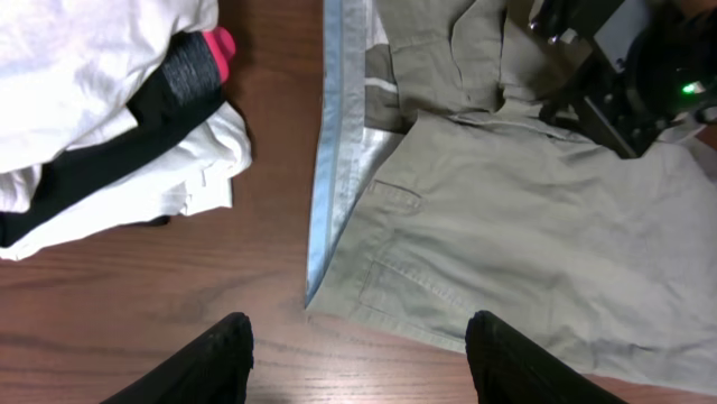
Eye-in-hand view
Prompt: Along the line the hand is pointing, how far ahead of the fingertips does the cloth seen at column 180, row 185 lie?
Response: 19.9cm

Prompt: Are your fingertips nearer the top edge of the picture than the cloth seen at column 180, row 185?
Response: no

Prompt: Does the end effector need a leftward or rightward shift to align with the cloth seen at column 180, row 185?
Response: left

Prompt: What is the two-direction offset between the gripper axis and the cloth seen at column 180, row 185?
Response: left 14.7cm; down 4.6cm

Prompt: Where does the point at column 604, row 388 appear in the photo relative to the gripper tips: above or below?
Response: below

